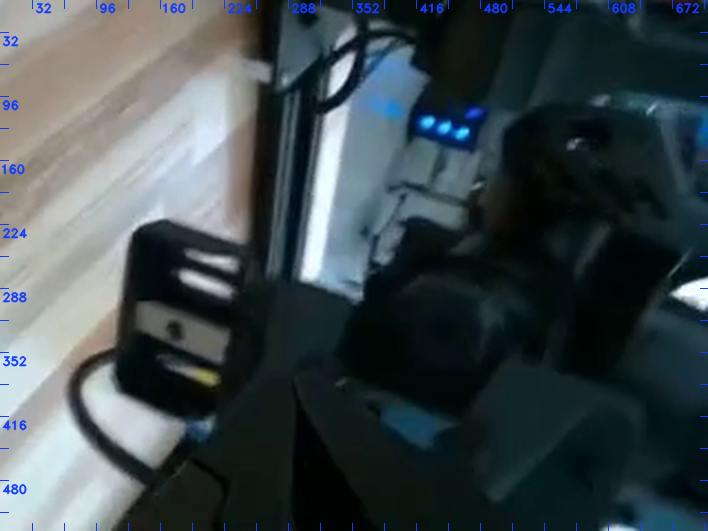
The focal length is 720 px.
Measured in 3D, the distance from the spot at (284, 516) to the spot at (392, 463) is 1.6 cm.
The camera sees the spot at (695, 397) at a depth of 24.2 cm.
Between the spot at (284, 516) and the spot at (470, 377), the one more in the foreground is the spot at (284, 516).
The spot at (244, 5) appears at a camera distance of 38.9 cm.
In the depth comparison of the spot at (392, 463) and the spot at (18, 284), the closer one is the spot at (392, 463).
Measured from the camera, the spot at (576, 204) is 28.1 cm away.
